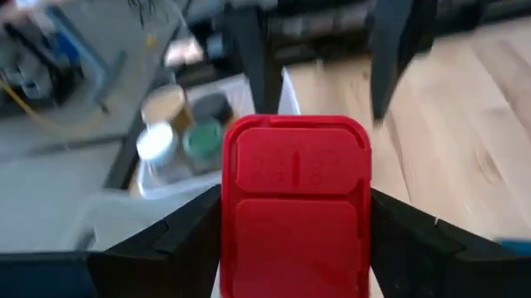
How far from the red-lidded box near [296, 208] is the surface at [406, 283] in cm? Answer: 3.5
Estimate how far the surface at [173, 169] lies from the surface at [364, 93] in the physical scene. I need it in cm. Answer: 28.6
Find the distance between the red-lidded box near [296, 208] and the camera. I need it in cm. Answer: 8.5
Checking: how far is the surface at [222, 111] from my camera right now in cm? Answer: 31.0
